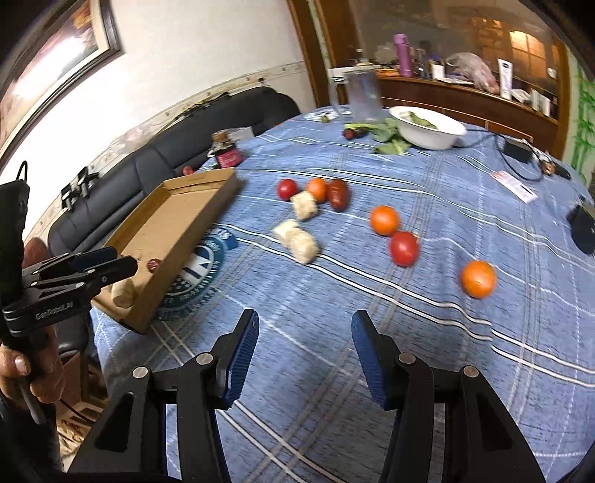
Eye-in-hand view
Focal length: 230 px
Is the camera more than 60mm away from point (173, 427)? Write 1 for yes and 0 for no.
1
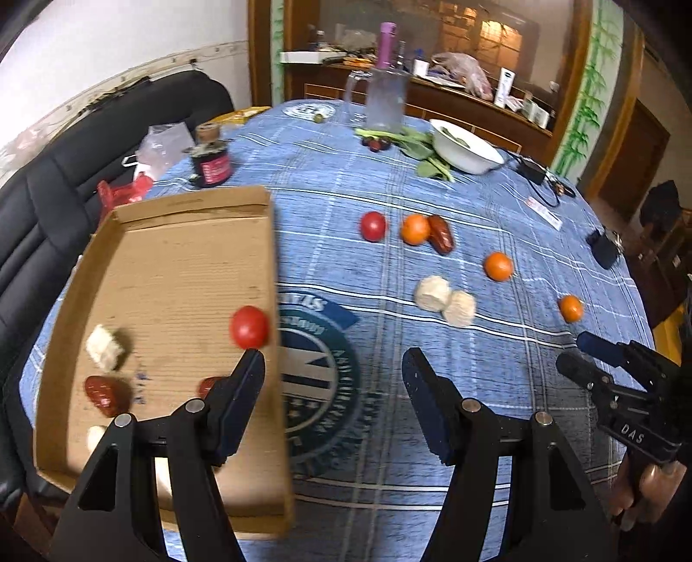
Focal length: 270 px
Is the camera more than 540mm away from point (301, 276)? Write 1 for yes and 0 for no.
0
